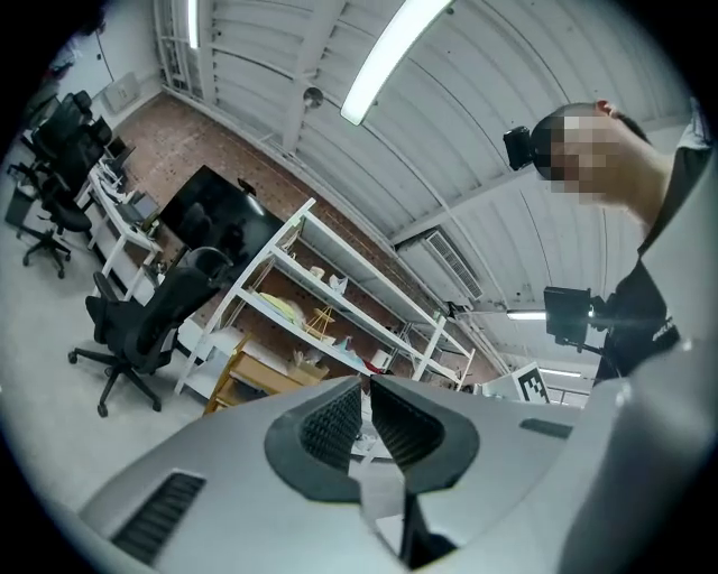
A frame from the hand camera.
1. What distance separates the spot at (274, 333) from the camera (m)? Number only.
1.78
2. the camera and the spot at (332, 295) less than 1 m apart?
No
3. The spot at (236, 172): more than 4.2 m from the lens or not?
No
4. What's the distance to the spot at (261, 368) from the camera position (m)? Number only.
1.03
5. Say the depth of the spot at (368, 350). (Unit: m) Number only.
2.27
